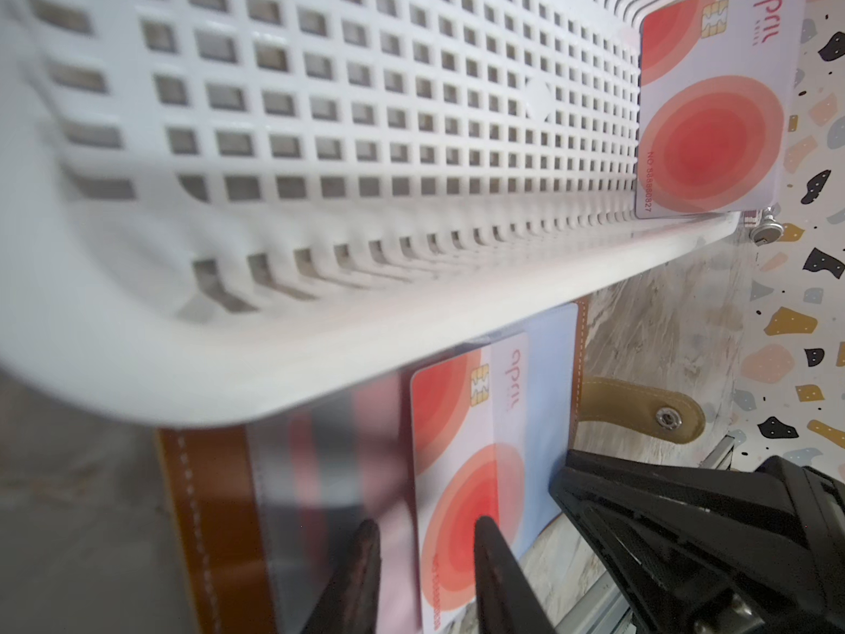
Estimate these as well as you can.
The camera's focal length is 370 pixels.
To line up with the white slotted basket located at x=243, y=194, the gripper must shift left.
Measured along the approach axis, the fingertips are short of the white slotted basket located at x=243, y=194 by 1.5 cm.
